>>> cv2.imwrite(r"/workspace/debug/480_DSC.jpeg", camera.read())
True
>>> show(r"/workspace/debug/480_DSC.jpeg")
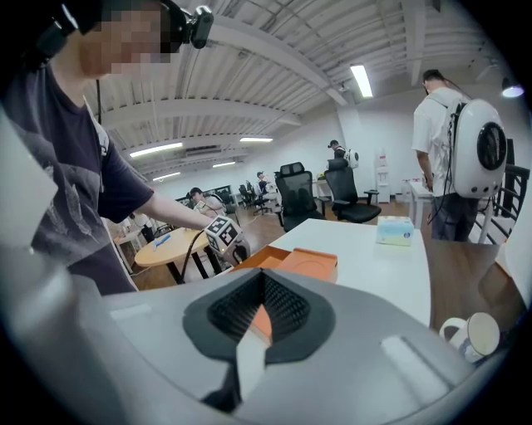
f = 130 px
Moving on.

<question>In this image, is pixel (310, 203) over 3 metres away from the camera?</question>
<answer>no</answer>
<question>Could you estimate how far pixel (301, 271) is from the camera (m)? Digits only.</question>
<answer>0.30</answer>
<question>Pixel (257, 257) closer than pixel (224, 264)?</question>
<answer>yes</answer>
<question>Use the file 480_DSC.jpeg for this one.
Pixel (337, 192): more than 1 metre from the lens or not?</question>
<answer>yes</answer>
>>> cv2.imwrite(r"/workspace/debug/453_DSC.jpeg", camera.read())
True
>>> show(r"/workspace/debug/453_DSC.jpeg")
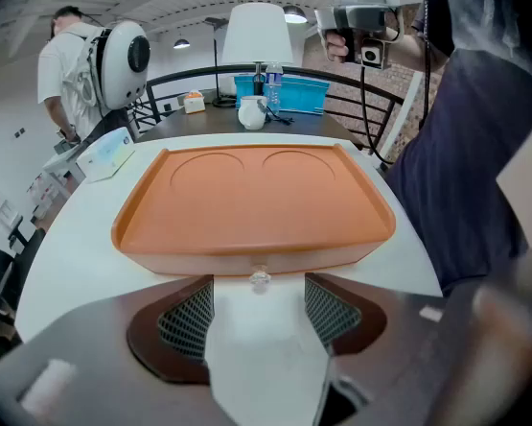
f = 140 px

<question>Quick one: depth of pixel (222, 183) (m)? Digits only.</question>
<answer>0.15</answer>
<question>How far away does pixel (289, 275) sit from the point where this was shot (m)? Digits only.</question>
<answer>0.17</answer>
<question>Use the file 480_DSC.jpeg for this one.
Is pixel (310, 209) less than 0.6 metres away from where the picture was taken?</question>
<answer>no</answer>
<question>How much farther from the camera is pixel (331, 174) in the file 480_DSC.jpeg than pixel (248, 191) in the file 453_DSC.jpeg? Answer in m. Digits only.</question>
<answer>1.27</answer>
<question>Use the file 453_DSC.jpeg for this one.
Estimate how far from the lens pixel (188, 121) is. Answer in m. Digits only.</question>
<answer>0.47</answer>
